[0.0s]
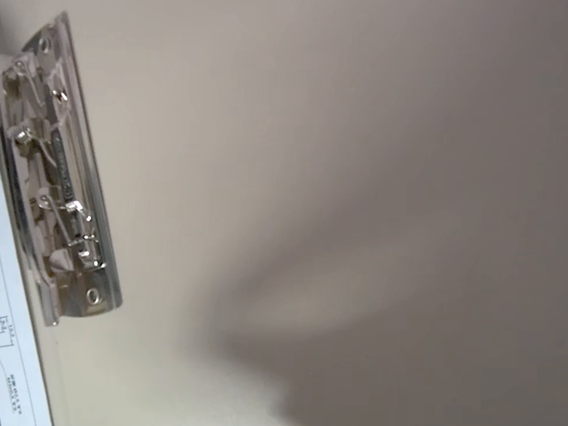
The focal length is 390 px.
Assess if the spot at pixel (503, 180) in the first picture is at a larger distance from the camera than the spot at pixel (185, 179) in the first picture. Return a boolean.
False
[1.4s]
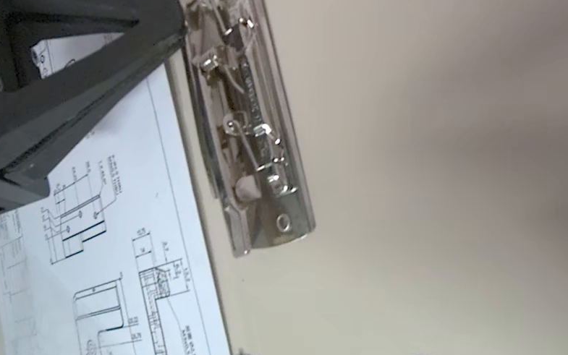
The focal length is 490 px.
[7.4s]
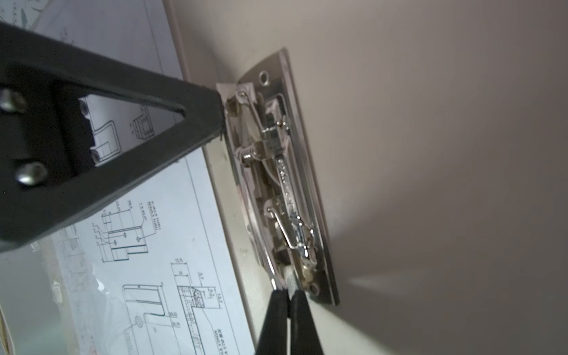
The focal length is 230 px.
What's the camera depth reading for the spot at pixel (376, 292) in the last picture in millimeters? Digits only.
86
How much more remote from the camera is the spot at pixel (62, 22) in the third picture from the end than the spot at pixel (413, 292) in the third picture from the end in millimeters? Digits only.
30
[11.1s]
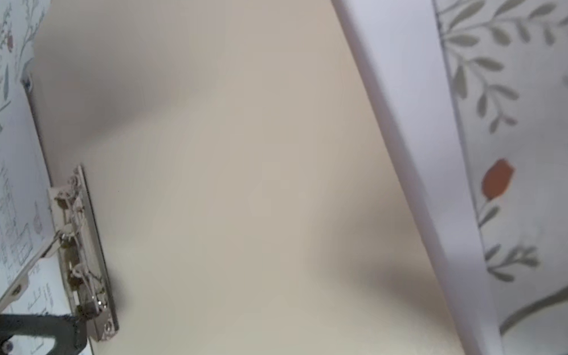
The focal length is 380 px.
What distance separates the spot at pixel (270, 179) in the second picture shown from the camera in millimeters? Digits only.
176
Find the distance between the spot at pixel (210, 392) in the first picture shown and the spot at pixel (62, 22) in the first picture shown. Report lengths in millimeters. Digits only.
131
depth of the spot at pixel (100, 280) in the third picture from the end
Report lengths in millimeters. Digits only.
256
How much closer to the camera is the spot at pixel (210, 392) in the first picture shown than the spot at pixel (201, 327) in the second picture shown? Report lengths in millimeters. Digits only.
92
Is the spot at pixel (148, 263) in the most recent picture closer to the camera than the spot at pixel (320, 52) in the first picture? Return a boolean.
False
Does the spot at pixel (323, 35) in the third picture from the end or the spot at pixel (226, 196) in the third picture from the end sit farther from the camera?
spot at pixel (226, 196) in the third picture from the end
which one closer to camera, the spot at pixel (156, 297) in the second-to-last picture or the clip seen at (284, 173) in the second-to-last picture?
clip seen at (284, 173) in the second-to-last picture
